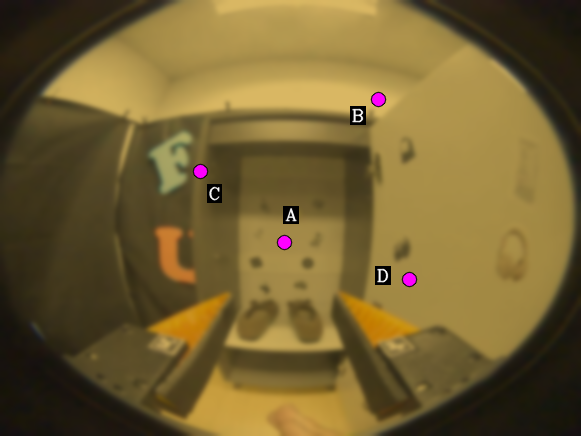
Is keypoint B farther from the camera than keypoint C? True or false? true
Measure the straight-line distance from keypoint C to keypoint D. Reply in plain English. Measured in 3D, the distance from keypoint C to keypoint D is 16.7 inches.
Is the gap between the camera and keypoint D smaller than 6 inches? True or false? false
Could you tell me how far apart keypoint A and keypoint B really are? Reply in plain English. From keypoint A to keypoint B it is 57.8 inches.
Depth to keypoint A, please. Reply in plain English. Looking through the camera, keypoint A is about 25.2 inches away.
